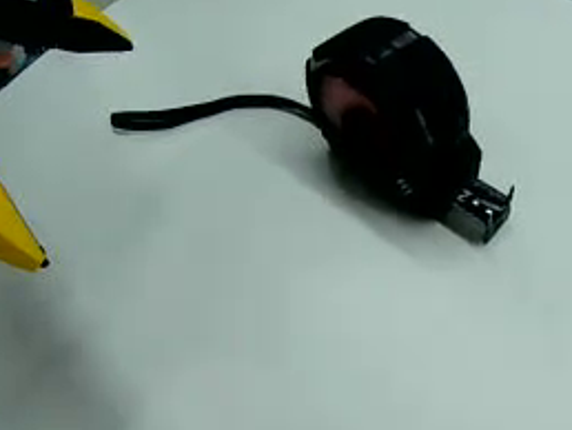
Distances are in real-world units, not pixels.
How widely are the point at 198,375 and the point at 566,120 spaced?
264 mm

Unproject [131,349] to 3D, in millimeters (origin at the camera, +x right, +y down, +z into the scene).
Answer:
(-83, 69, 233)

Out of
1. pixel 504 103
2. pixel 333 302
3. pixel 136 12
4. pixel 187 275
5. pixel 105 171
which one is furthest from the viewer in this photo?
pixel 136 12

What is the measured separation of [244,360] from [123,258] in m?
0.107

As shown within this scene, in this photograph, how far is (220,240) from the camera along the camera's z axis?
0.855 ft

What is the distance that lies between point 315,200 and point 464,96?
10.0 centimetres

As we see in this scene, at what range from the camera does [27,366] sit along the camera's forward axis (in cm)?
24.3

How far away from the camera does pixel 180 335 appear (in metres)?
0.231

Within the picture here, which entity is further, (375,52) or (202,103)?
(202,103)

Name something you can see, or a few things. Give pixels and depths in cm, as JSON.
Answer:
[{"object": "blade hook", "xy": [484, 209], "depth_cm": 21.4}]

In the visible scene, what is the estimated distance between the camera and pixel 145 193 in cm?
30.0

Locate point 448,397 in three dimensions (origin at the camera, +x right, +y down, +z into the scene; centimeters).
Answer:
(6.9, 7.7, 18.0)

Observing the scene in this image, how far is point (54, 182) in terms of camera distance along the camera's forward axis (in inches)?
13.36

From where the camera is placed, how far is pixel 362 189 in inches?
10.18

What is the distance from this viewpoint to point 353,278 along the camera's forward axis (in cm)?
22.7

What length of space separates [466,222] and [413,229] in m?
0.028

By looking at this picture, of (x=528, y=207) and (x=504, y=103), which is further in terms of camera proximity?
(x=504, y=103)

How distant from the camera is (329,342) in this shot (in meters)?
0.210
